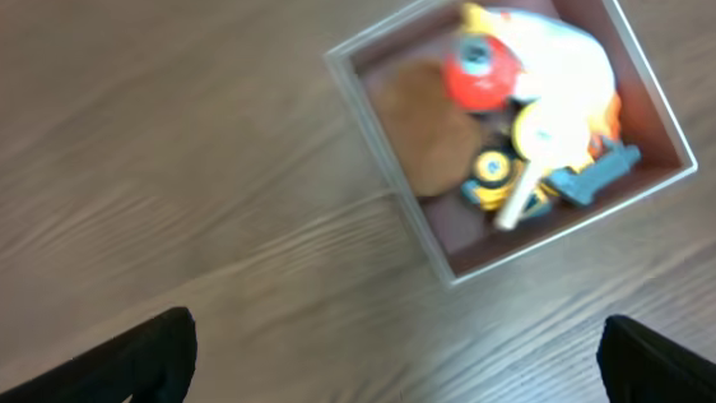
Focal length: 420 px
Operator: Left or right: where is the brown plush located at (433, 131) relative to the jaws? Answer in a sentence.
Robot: To grasp the brown plush located at (433, 131), the jaws have to slide right.
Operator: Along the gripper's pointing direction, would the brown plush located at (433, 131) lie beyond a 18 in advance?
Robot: No.
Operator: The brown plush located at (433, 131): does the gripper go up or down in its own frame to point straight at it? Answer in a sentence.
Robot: For pointing at the brown plush located at (433, 131), the required vertical shift in the end effector's frame is down.
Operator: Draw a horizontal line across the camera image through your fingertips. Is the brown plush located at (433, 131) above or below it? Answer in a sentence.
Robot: The brown plush located at (433, 131) appears above the fingertips in the camera image.
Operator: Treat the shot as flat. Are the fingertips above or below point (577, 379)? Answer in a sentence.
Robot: The fingertips appear above point (577, 379) in the shot.
